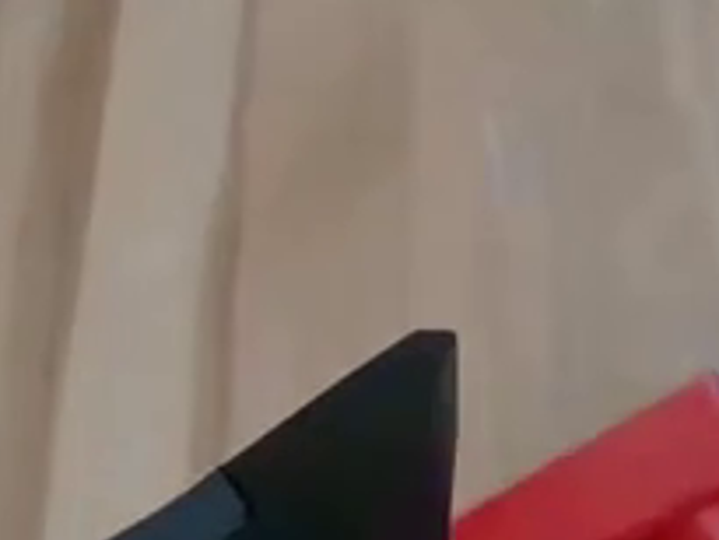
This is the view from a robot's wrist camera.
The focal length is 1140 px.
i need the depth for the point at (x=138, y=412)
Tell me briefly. The point at (x=138, y=412) sits 287 mm from the camera.
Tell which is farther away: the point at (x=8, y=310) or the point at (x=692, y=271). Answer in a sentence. Looking at the point at (x=8, y=310) and the point at (x=692, y=271), the one further back is the point at (x=8, y=310).
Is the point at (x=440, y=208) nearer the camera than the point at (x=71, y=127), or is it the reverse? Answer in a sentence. Comparing the point at (x=440, y=208) with the point at (x=71, y=127), the nearer to the camera is the point at (x=440, y=208).
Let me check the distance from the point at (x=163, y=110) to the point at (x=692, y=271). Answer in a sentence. The actual distance between the point at (x=163, y=110) and the point at (x=692, y=271) is close to 158 mm.
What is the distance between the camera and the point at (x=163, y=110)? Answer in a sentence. Along the camera's viewing axis, the point at (x=163, y=110) is 322 mm out.
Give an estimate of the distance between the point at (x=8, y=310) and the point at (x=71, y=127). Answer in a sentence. The straight-line distance between the point at (x=8, y=310) and the point at (x=71, y=127) is 54 mm.
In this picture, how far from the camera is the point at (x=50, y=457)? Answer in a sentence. The distance between the camera and the point at (x=50, y=457) comes out to 294 mm.
